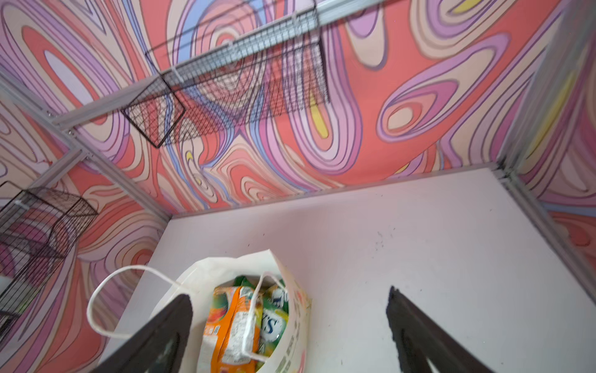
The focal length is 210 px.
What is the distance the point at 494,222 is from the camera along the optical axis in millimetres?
472

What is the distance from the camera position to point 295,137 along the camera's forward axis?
24.00 inches

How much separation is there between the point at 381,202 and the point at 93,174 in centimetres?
94.4

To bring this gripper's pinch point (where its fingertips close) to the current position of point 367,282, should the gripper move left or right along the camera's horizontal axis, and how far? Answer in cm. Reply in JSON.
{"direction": "right", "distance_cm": 19.0}

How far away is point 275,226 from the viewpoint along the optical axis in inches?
26.79

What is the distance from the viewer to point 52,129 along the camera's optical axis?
620mm

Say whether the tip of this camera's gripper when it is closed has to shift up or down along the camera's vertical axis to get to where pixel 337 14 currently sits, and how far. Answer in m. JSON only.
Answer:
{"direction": "up", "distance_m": 0.339}

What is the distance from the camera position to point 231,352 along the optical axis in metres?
0.29

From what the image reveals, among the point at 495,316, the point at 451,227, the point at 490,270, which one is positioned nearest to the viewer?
the point at 495,316

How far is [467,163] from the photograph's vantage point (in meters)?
0.60

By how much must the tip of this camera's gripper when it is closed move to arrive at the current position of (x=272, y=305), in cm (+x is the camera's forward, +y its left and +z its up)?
(25.8, 2.1, -13.9)

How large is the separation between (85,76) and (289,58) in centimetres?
53.5

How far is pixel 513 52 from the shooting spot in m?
0.42

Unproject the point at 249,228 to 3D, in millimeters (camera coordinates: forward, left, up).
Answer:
(714, 125, -138)

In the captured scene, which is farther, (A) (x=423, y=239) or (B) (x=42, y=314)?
(B) (x=42, y=314)

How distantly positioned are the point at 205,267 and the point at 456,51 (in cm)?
62.7

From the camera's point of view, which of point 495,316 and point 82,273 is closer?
point 495,316

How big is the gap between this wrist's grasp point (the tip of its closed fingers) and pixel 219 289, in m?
0.34

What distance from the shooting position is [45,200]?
1.865ft

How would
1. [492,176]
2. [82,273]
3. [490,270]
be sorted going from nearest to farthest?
[490,270], [492,176], [82,273]

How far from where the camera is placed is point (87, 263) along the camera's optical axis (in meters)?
0.66

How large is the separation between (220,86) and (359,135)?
1.277 feet

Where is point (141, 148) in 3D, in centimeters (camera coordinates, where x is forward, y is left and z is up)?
(69.9, 48.3, 11.8)

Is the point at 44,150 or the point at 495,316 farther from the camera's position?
the point at 44,150

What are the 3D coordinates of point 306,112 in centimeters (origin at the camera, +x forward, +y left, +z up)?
(55.4, -5.5, 18.3)

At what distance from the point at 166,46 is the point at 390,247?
693mm

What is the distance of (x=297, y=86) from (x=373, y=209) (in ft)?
1.23
